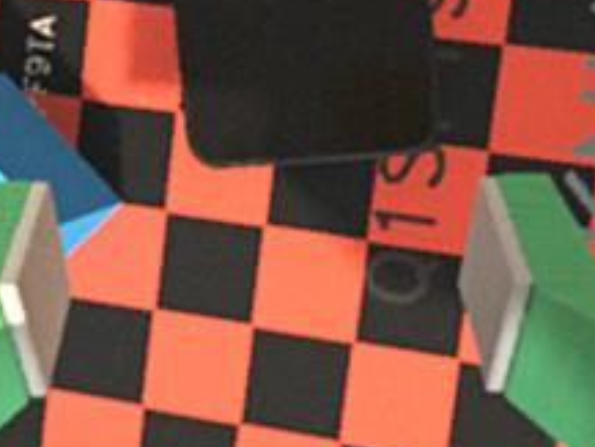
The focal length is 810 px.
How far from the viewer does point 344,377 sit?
23.1 cm

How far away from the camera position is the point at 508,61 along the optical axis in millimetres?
214

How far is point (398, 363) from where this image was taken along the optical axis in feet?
0.75

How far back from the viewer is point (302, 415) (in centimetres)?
23.4

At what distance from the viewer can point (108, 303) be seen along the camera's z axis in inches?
9.25
